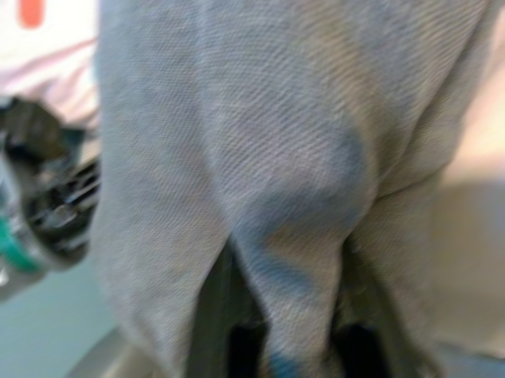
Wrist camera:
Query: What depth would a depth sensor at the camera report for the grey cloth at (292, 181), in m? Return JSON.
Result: {"answer_m": 0.059}
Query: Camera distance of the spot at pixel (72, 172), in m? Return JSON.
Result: {"answer_m": 0.196}
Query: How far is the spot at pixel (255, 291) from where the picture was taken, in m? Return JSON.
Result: {"answer_m": 0.066}
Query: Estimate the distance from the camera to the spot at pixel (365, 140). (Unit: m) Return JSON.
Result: {"answer_m": 0.060}
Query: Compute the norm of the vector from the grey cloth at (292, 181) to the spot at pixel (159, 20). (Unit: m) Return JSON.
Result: {"answer_m": 0.061}
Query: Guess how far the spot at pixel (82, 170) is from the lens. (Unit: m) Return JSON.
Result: {"answer_m": 0.192}
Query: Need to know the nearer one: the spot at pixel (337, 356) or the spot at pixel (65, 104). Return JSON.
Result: {"answer": "spot at pixel (337, 356)"}
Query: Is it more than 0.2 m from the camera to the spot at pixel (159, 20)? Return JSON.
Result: {"answer": false}
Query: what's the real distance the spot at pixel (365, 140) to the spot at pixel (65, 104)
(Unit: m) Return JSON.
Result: {"answer_m": 0.440}
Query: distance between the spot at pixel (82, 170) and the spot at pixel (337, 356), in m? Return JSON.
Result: {"answer_m": 0.181}
